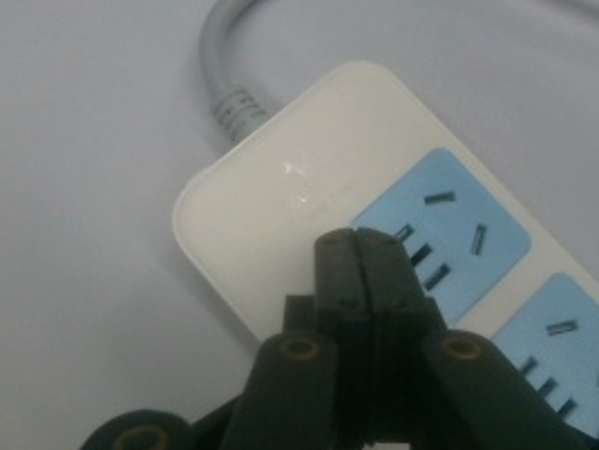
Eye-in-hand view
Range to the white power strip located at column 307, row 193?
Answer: 4.6 inches
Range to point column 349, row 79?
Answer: 5.0 inches
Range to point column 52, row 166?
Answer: 5.7 inches
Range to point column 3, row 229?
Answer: 5.5 inches
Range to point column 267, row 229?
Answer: 4.5 inches
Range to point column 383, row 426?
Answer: 3.2 inches
